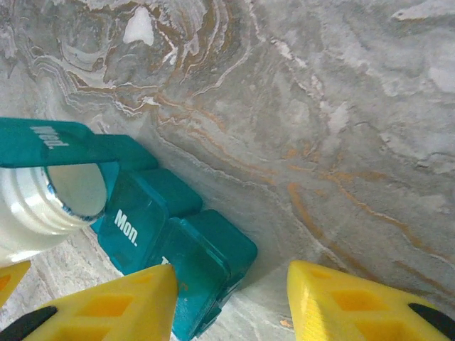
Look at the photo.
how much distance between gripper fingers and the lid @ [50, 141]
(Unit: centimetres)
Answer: 7.8 centimetres
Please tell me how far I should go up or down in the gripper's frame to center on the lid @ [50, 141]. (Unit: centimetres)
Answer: up: 4.0 centimetres
